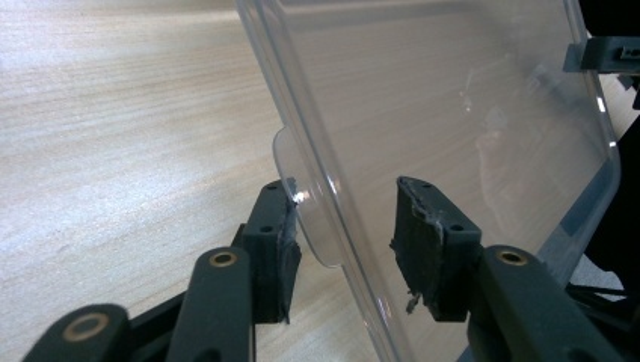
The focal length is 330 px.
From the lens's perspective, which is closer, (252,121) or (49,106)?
(49,106)

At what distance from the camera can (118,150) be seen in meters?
0.108

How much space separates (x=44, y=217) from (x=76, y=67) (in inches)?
2.14

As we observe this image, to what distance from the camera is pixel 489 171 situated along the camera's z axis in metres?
0.204

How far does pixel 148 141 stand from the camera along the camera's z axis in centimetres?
11.4

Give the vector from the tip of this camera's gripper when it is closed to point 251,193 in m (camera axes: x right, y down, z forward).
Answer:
(-0.036, -0.003, 0.011)

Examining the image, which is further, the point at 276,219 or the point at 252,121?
the point at 252,121

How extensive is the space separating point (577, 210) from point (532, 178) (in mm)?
55

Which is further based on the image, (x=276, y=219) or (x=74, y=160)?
(x=74, y=160)

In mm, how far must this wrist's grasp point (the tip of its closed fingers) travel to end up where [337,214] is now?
10

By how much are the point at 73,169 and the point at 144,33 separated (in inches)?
2.49

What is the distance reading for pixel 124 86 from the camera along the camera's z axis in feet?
0.386

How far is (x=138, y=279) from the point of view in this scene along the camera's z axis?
9.6 centimetres

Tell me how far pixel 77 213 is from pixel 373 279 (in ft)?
0.320

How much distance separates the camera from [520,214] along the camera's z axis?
205 mm

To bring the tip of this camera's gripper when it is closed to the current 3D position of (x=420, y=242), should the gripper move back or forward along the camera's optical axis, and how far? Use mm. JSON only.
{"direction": "back", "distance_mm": 33}

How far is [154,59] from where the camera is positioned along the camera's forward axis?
0.127m

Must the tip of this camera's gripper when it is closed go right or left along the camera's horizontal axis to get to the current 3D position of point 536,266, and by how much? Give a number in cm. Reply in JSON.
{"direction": "right", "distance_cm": 3.4}

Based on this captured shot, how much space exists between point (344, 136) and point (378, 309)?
0.252 feet

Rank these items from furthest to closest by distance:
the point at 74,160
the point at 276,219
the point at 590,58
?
1. the point at 590,58
2. the point at 74,160
3. the point at 276,219

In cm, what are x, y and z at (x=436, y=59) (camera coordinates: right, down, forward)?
(7.9, -8.3, 22.1)

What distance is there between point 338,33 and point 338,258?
0.128 metres

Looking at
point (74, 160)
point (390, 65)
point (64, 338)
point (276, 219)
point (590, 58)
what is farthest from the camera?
point (590, 58)

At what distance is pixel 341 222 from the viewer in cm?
12.1

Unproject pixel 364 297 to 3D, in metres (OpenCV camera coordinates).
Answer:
(0.015, 0.040, 0.113)

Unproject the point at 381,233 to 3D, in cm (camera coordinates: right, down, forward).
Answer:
(2.5, 2.1, 13.5)

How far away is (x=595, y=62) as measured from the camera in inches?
10.25
